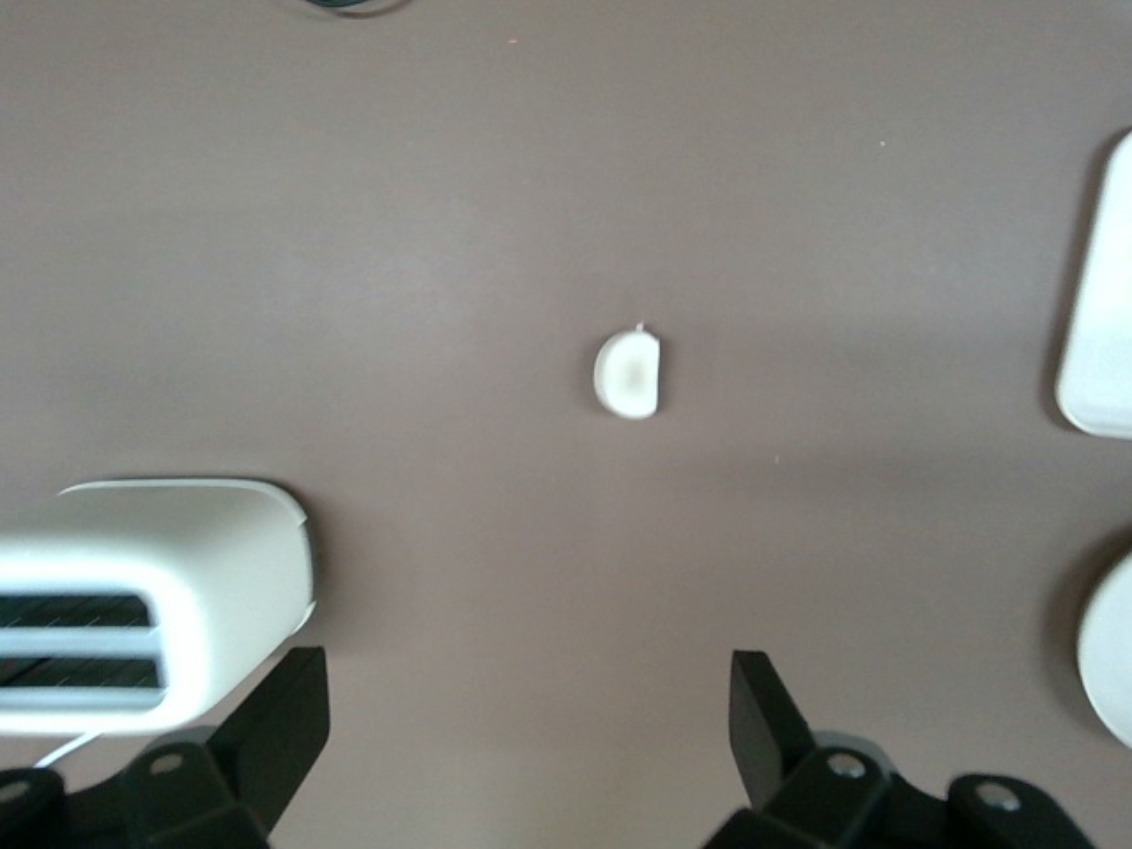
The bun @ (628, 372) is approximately 4.9 cm in width.
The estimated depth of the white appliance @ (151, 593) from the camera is 41.7 cm.
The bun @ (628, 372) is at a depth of 51.9 cm.
